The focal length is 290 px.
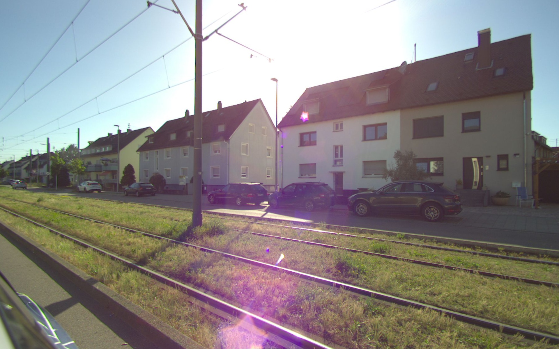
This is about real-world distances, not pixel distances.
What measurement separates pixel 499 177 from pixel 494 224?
9.18 meters

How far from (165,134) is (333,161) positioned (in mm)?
32221

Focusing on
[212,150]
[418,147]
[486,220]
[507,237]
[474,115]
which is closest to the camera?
[507,237]

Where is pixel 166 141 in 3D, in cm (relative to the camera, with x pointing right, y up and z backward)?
(-1640, 465, -4390)

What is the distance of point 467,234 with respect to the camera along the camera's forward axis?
837cm

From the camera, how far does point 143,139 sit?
56.6 meters

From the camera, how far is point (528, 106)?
16644 millimetres

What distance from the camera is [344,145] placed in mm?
24116

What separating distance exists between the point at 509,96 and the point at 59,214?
79.4 ft

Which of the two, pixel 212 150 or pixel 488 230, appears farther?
pixel 212 150

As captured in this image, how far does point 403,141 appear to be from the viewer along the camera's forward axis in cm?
2102

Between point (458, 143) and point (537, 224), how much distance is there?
964 cm

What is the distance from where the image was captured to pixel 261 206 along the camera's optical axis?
19005 millimetres

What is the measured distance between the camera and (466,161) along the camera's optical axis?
61.5ft

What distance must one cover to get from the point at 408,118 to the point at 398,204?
11.2 m

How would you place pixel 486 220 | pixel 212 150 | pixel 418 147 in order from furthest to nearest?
pixel 212 150, pixel 418 147, pixel 486 220

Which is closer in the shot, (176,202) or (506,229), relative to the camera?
(506,229)

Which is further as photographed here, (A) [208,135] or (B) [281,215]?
(A) [208,135]

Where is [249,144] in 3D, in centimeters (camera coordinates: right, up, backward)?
(-323, 347, -3618)

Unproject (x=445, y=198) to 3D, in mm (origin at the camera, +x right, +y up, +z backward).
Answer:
(6445, -911, -10993)

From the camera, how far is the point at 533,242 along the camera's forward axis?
23.6 feet

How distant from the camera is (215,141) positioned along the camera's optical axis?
3452cm

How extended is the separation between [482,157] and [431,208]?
32.8 feet
